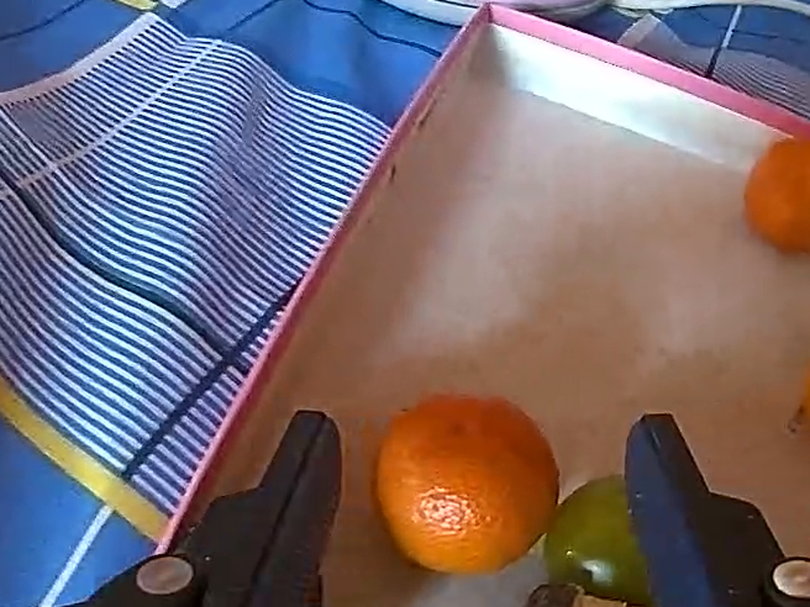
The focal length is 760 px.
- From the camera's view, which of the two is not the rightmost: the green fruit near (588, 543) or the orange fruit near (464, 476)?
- the orange fruit
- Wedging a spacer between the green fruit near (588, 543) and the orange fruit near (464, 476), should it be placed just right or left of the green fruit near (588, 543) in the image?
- left
